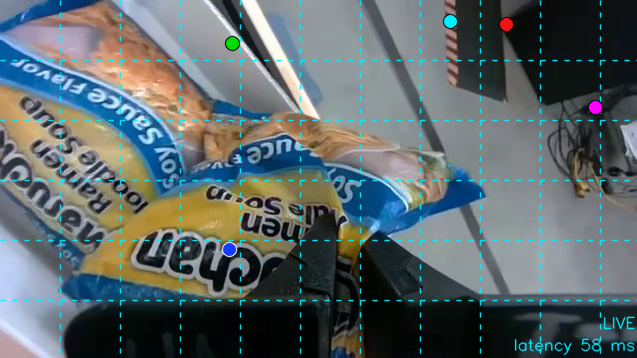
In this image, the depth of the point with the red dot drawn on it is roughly 2.00 m.
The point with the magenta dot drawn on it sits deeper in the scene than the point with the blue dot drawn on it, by 2.21 m.
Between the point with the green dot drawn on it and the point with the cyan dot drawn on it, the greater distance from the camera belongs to the point with the cyan dot drawn on it.
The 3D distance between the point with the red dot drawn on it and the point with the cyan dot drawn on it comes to 0.53 m.
